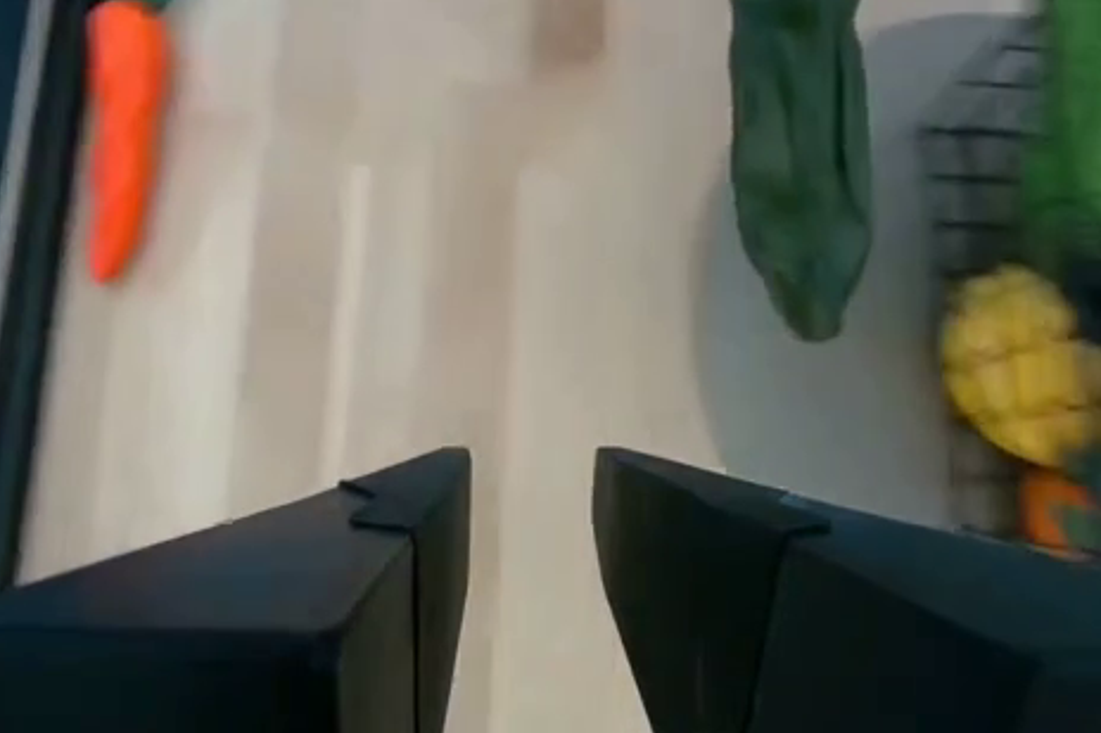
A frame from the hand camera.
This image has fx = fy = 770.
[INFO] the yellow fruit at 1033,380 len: 9.6 cm.
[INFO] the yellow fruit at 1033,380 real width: 6.7 cm.
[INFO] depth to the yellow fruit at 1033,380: 36.4 cm.
